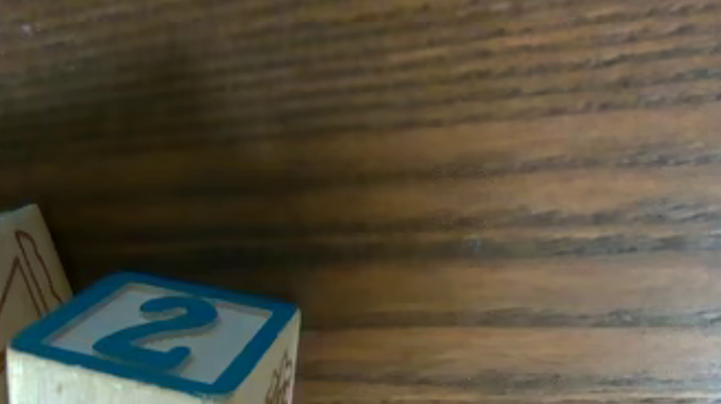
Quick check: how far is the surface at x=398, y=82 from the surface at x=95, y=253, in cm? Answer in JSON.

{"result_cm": 5.3}

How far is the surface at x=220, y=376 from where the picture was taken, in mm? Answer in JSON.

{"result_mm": 78}

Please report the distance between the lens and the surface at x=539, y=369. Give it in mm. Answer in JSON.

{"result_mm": 98}

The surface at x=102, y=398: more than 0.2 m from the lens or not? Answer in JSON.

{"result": false}

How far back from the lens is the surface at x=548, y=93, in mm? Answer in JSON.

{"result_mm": 91}

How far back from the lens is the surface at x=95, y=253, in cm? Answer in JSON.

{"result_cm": 10.6}

